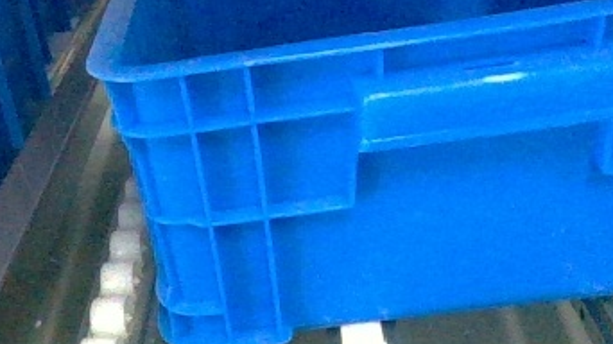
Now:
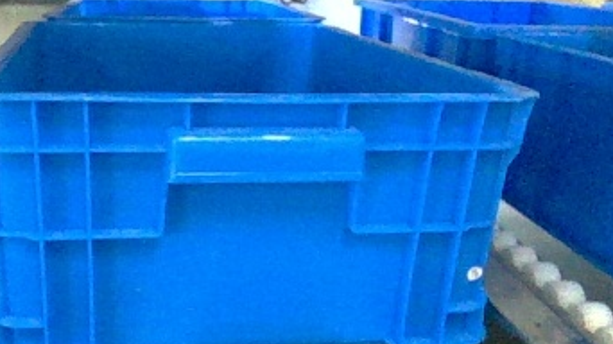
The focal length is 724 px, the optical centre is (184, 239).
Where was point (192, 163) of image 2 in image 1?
[390, 127]
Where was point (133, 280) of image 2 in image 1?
[321, 253]
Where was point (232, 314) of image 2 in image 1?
[442, 277]
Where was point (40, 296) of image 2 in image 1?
[215, 281]
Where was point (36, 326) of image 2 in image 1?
[214, 313]
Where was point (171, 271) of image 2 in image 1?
[365, 240]
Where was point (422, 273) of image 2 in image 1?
out of view
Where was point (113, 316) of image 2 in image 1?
[300, 292]
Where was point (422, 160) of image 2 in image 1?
out of view
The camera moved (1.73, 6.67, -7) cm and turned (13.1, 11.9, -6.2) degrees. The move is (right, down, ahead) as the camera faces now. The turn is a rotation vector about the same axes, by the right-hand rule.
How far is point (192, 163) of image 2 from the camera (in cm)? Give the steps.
Same point in image 1: (390, 127)
Lens distortion: small
Corrected for the turn = (390, 127) rotated by (-13.1, -11.9, 6.2) degrees = (235, 309)
Parallax in y = 309 − 163 = 146 px
Pixels from centre = 309 − 239 = 70 px
Depth = (focal length × move down − pixels from centre × move ahead) / parallax = (724 × 6.67 − 70 × (-7)) / 146 = (4829.08 − (-490)) / 146 = 5319.08 / 146 = 36.4 cm
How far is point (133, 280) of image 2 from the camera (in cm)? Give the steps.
Same point in image 1: (321, 253)
Lens distortion: small
Corrected for the turn = (321, 253) rotated by (-13.1, -11.9, 6.2) degrees = (159, 428)
Parallax in y = 428 − 280 = 148 px
Pixels from centre = 428 − 239 = 189 px
Depth = (focal length × move down − pixels from centre × move ahead) / parallax = (724 × 6.67 − 189 × (-7)) / 148 = (4829.08 − (-1323)) / 148 = 6152.08 / 148 = 41.6 cm
